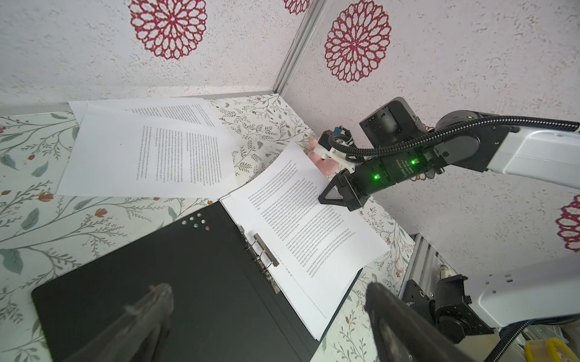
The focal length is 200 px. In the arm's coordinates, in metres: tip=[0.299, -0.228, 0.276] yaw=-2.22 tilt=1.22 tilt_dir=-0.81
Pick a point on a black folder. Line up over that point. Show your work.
Black folder: pixel (232, 321)
Where the gripper would land: (193, 346)
Error right in the image ≈ 0.053 m
Error up in the image ≈ 0.030 m
Image right, in the arm's axes = (cos(yaw), sin(yaw)) = (cos(-2.22), sin(-2.22)) = (-0.605, -0.797)
Image up, in the arm's axes = (-sin(yaw), cos(yaw)) = (0.797, -0.605)
Move = error right × image right + error up × image up = 0.053 × (-0.605, -0.797) + 0.030 × (0.797, -0.605) = (-0.008, -0.060) m
Target = tip + move = (0.299, -0.228) + (-0.008, -0.060) = (0.291, -0.288) m
Length of the move = √((-0.008)² + (-0.060)²) = 0.061 m
Already lined up (within 0.02 m)? 0.061 ≥ 0.02, so no
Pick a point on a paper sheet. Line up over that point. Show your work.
Paper sheet: pixel (137, 155)
Where the gripper would land: (193, 346)
Error right in the image ≈ -0.175 m
Error up in the image ≈ 0.284 m
Image right, in the arm's axes = (cos(yaw), sin(yaw)) = (cos(-2.22), sin(-2.22)) = (-0.605, -0.797)
Image up, in the arm's axes = (-sin(yaw), cos(yaw)) = (0.797, -0.605)
Move = error right × image right + error up × image up = -0.175 × (-0.605, -0.797) + 0.284 × (0.797, -0.605) = (0.332, -0.032) m
Target = tip + move = (0.299, -0.228) + (0.332, -0.032) = (0.631, -0.260) m
Length of the move = √(0.332² + (-0.032)²) = 0.334 m
Already lined up (within 0.02 m)? 0.334 ≥ 0.02, so no
